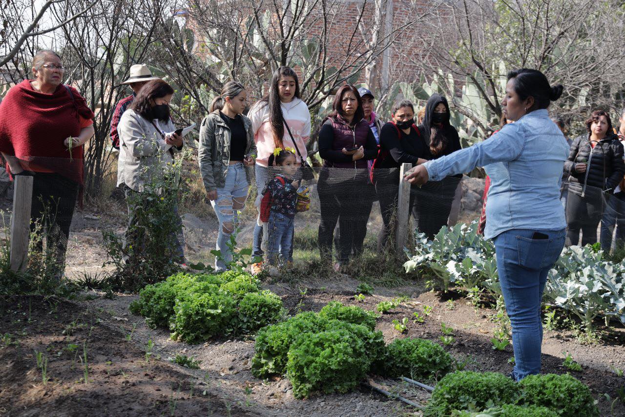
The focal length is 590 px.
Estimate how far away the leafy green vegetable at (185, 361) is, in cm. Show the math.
Opposite edges: (171, 357), (199, 367)
Actual span ~ 21.4 cm
Span in the image = sqrt((199 - 171)**2 + (367 - 357)**2) = 30 px
Depth = focal length * actual span / span in the image = 590 * 21.4 / 30 = 420.9 cm
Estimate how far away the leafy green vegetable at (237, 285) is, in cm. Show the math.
Opposite edges: (223, 290), (255, 281)
Actual span ~ 29.2 cm
Span in the image = sqrt((255 - 223)**2 + (290 - 281)**2) = 33 px
Depth = focal length * actual span / span in the image = 590 * 29.2 / 33 = 522.1 cm
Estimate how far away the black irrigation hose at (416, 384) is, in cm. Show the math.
Opposite edges: (400, 376), (433, 390)
Actual span ~ 24.2 cm
Span in the image = sqrt((433 - 400)**2 + (390 - 376)**2) = 36 px
Depth = focal length * actual span / span in the image = 590 * 24.2 / 36 = 396.6 cm
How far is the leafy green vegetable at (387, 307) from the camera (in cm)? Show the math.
Opposite edges: (376, 310), (393, 302)
Actual span ~ 18.1 cm
Span in the image = sqrt((393 - 376)**2 + (310 - 302)**2) = 19 px
Depth = focal length * actual span / span in the image = 590 * 18.1 / 19 = 562.1 cm
